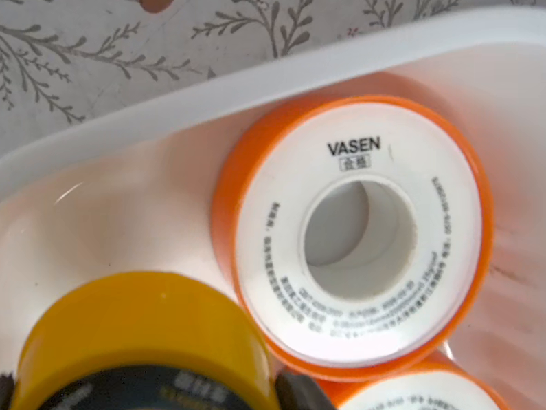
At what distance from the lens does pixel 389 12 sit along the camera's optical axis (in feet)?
0.465

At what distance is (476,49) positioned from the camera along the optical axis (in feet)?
0.317

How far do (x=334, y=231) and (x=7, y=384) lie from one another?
9.8cm

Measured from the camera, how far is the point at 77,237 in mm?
128

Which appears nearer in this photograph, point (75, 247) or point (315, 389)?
point (315, 389)

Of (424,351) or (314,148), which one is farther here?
(424,351)

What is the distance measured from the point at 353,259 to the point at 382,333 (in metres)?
0.020

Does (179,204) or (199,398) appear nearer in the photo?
(199,398)

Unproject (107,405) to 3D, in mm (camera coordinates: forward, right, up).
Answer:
(73, -26, -30)

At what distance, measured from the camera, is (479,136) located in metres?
0.147

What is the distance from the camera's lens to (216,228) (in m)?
0.132

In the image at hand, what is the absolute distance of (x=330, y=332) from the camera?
0.439 ft

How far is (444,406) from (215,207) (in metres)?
0.079

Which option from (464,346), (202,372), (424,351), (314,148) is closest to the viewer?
(202,372)

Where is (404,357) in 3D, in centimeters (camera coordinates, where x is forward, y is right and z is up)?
(14.2, 3.3, -3.7)

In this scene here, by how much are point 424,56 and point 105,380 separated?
0.247ft

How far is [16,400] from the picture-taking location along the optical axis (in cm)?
7.2

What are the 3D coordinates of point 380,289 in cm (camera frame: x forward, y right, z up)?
(13.7, 2.6, -2.0)

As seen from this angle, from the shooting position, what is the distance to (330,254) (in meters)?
0.151

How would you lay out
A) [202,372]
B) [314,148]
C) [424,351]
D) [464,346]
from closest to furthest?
[202,372] → [314,148] → [424,351] → [464,346]

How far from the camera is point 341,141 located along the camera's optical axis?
0.122 metres

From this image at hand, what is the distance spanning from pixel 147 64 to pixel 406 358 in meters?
0.102

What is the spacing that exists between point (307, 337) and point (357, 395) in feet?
0.067
